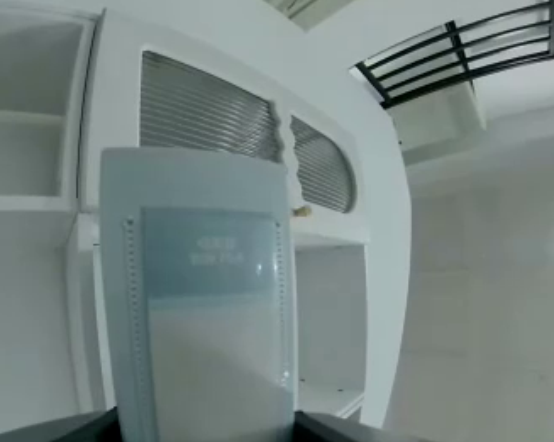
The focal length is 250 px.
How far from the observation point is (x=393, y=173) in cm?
199.7

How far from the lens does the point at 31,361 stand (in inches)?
9.99

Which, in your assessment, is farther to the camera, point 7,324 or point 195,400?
point 7,324

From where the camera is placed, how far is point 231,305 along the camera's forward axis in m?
0.07

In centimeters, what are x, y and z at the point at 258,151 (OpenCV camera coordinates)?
(-2.6, -10.9, 41.1)

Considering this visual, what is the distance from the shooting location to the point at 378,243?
4.773 feet

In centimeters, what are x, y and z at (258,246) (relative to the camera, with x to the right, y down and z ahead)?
(-0.6, 0.8, 7.9)

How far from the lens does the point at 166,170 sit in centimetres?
7.2

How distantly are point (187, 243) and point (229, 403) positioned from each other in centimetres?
5.1

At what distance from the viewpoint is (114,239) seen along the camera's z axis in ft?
0.20

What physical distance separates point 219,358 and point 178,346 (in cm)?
1.3

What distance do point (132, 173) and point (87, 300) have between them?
0.19 m

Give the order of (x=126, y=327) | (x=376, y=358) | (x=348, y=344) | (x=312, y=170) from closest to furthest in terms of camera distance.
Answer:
(x=126, y=327), (x=312, y=170), (x=348, y=344), (x=376, y=358)

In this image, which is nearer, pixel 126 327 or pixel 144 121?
pixel 126 327

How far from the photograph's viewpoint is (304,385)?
2.086 feet

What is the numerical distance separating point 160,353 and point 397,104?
109.25 inches

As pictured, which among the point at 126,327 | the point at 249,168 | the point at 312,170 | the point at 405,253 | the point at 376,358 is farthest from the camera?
the point at 405,253

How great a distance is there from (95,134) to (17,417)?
486 millimetres

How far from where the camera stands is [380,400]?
132.2cm

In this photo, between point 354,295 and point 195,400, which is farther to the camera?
point 354,295

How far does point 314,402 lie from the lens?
1.745 feet

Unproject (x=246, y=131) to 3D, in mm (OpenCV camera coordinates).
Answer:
(-43, -139, 403)

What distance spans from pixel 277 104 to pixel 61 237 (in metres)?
0.42
